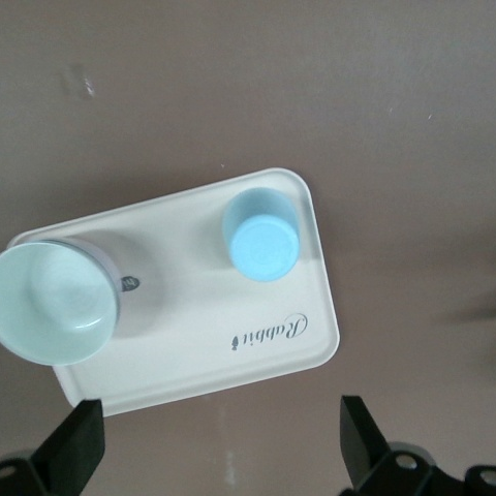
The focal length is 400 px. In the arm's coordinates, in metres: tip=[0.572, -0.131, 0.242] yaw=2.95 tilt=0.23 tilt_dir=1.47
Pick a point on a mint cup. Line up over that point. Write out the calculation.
Mint cup: at (47, 293)
Spot straight below the gripper: (232, 236)
Error right in the image ≈ -0.184 m
Error up in the image ≈ -0.048 m
Image right, in the arm's axes = (cos(yaw), sin(yaw)) = (cos(2.95), sin(2.95)) = (-0.982, 0.190)
Image up, in the arm's axes = (-sin(yaw), cos(yaw)) = (-0.190, -0.982)
Move = error right × image right + error up × image up = -0.184 × (-0.982, 0.190) + (-0.048) × (-0.190, -0.982) = (0.190, 0.012) m
New position = tip + move = (0.572, -0.131) + (0.190, 0.012) = (0.762, -0.119) m
Length of the move = √(0.190² + 0.012²) = 0.190 m
Lined up to begin with (within 0.02 m)? 0.190 ≥ 0.02, so no
